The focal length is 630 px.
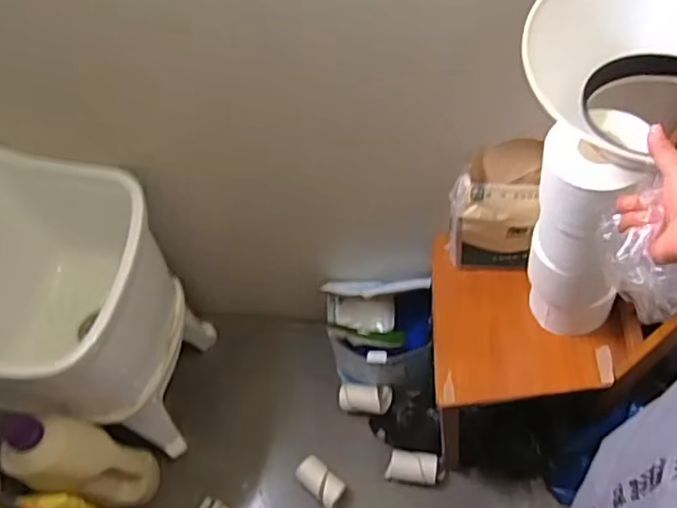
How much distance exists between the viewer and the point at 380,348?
4.132 ft

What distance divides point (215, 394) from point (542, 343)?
84.6 centimetres

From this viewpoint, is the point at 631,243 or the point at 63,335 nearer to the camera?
the point at 631,243

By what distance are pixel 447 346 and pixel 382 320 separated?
0.205m

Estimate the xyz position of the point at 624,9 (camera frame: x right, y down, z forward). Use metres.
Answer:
(0.333, -0.278, 0.738)

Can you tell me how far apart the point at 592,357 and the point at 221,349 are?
35.66 inches

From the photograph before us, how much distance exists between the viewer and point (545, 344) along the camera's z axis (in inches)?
41.74

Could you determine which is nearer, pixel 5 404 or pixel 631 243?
pixel 631 243

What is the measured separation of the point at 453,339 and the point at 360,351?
0.246 m

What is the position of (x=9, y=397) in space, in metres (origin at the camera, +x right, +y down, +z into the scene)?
(-0.620, 0.279, 1.229)

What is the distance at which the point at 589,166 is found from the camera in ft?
2.470

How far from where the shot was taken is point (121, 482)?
1259mm

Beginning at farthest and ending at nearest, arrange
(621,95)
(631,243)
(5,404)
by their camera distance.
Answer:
(5,404), (621,95), (631,243)

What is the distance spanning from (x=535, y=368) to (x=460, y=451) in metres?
0.340

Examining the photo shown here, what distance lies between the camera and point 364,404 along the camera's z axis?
1367 mm

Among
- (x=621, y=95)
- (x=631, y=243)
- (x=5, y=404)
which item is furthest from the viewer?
(x=5, y=404)

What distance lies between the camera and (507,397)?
99.6 centimetres

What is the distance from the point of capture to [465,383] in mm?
1019

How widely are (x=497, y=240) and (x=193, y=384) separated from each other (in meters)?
0.858

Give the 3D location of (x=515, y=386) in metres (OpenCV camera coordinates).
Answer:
(0.299, 0.225, 1.008)

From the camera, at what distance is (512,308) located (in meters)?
1.106

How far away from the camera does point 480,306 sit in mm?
1112

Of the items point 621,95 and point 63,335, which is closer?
point 621,95
